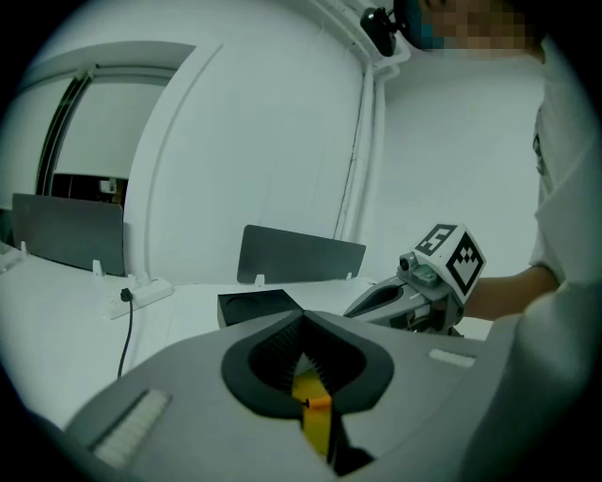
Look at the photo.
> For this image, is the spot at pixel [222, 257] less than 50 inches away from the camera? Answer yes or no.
yes
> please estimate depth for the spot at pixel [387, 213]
37.3 inches
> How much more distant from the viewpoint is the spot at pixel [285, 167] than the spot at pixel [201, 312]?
12.3 inches
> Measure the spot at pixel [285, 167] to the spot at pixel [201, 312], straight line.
26.7 inches
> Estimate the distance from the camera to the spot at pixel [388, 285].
7.2 inches
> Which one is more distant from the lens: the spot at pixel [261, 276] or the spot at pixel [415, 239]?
the spot at pixel [415, 239]
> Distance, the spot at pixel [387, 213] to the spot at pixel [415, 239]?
10.8 inches
